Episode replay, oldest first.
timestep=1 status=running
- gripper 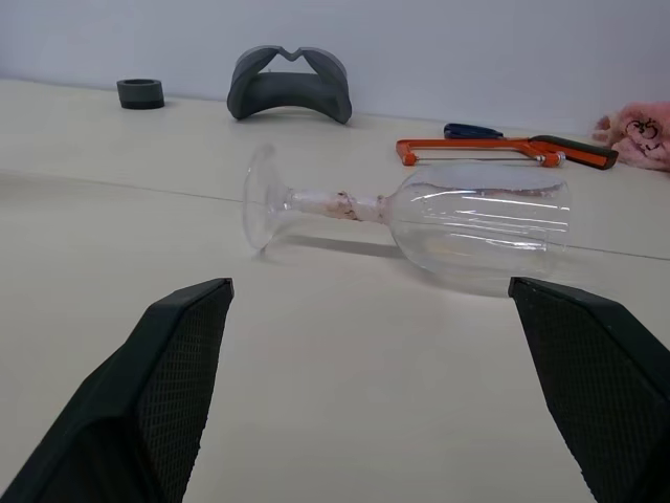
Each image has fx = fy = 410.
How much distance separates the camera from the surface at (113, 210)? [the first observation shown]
313 mm
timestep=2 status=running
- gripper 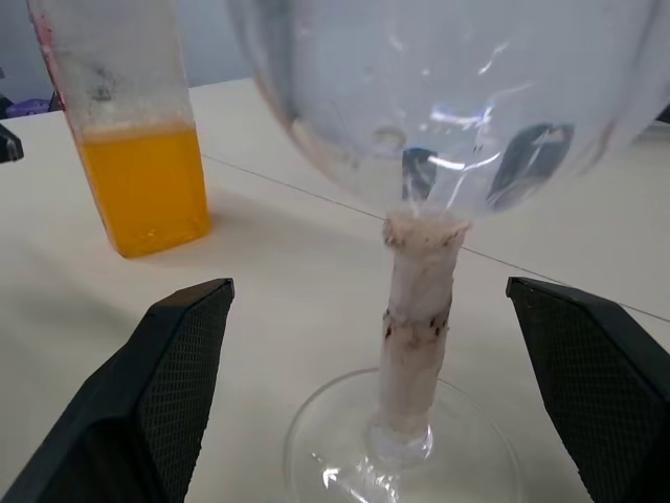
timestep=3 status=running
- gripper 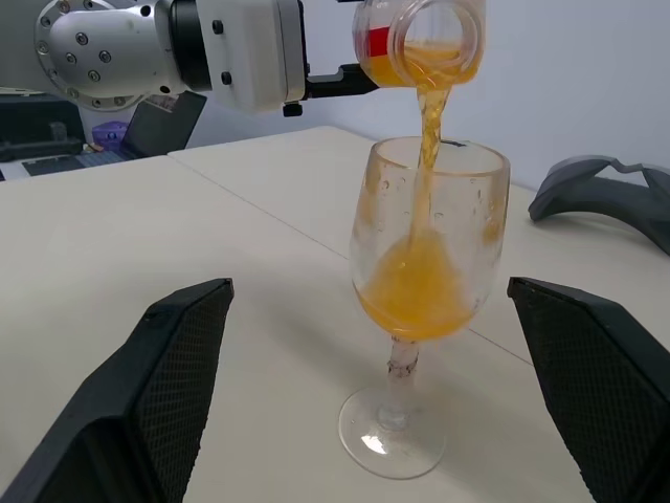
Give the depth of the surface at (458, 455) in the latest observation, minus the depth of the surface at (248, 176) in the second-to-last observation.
-83 mm
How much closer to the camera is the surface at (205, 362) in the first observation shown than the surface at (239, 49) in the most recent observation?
94 mm
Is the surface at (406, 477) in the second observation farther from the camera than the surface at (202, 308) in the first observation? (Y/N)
Y
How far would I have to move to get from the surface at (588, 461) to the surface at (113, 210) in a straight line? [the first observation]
327 mm
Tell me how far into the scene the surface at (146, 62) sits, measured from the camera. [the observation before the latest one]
203 mm
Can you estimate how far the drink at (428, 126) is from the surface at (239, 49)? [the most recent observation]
89 mm
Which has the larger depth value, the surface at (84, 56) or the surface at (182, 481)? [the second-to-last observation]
the surface at (84, 56)
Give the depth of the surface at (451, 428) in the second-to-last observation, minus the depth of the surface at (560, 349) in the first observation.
44 mm
